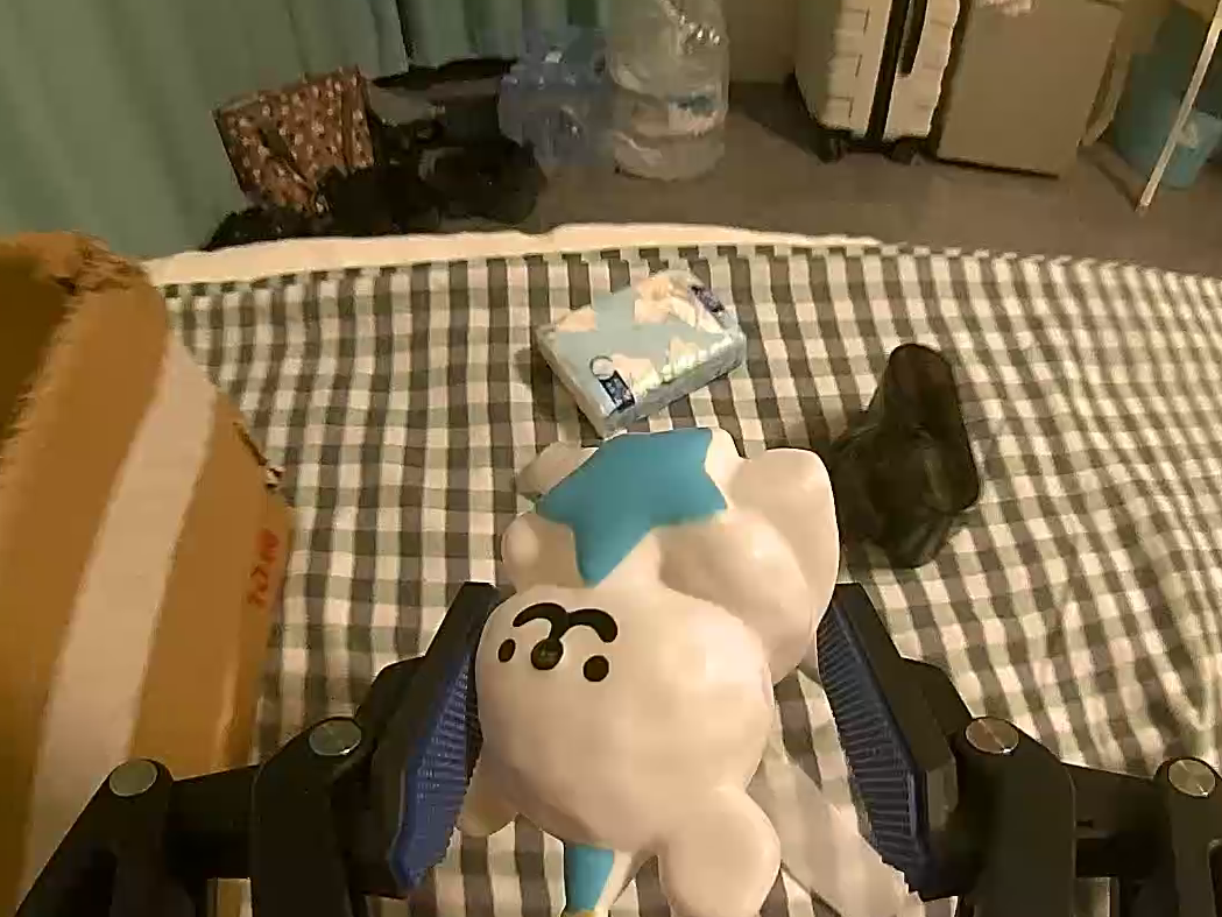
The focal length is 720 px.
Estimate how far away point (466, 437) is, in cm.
28.2
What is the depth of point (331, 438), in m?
0.28
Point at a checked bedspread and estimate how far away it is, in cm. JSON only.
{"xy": [1153, 494], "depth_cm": 26.5}
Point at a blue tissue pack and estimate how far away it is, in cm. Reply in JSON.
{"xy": [640, 346], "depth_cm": 28.0}
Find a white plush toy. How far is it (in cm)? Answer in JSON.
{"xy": [652, 646], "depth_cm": 8.5}
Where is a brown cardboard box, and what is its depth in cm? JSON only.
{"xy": [47, 494], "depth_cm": 11.1}
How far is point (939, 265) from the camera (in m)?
0.33
